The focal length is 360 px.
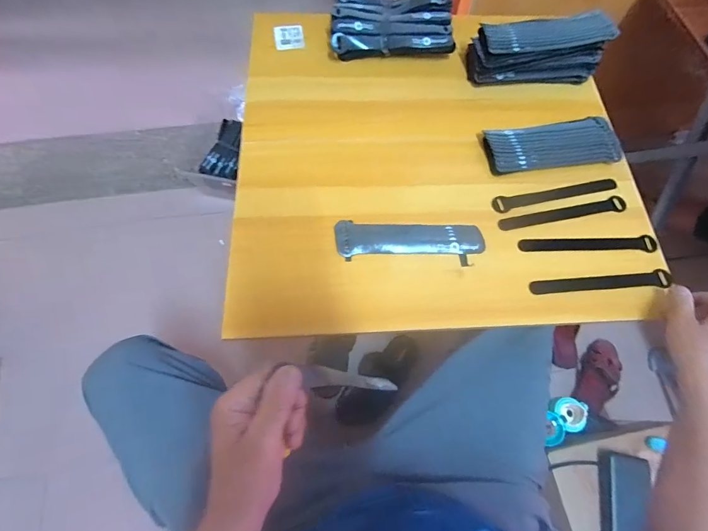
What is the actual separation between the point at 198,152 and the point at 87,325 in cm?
57.6

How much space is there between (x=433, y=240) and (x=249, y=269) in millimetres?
247

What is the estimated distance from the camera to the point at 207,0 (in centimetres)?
219.1

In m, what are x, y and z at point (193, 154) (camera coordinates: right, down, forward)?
(-0.491, -0.343, 1.126)

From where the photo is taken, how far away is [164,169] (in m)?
1.124

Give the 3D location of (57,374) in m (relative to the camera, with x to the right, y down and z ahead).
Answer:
(-0.752, 0.275, 0.958)

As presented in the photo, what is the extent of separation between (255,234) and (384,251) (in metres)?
0.173

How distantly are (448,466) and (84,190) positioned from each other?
47.99 inches

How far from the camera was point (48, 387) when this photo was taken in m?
0.938

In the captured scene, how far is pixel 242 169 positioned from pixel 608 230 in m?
0.536

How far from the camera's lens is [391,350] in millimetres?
907

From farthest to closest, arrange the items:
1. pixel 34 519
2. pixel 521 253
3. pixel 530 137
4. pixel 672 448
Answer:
pixel 34 519
pixel 530 137
pixel 521 253
pixel 672 448

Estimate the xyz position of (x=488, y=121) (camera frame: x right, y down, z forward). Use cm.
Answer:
(23.8, -25.5, 62.0)

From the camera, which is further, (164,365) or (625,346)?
(625,346)

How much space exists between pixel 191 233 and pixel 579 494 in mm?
1164

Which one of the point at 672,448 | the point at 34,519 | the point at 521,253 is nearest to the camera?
the point at 672,448

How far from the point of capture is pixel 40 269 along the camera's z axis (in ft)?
3.255

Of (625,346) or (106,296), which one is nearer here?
(625,346)

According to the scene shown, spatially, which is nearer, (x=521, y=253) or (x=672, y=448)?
(x=672, y=448)

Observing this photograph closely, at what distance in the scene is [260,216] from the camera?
488 mm

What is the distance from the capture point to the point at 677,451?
360mm

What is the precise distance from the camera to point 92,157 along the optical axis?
3.784 feet

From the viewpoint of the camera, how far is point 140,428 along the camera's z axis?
18.14 inches
